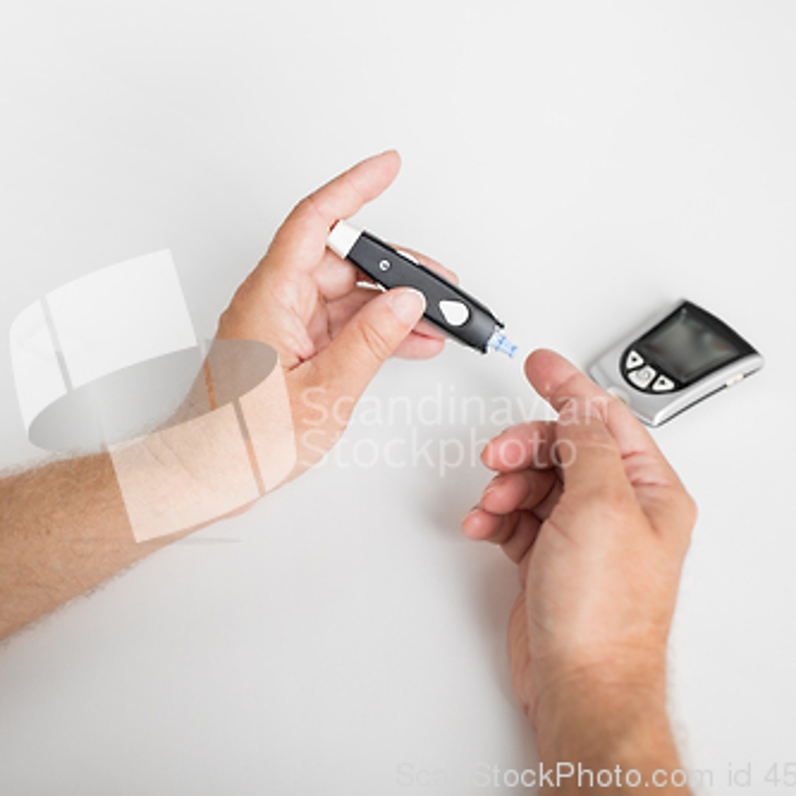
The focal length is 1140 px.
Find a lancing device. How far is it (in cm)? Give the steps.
Position in the image: (429, 285)
Edge pixels: (331, 230), (515, 352)
Size in the image = √((515 - 331)² + (352 - 230)²) = 221 px
Actual size ≈ 10.8 cm
Depth = focal length × actual size / size in the image = 1140 × 10.8 / 221 = 55.7 cm
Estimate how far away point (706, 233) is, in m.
0.615
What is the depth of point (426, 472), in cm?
56.0
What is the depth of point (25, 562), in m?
0.527
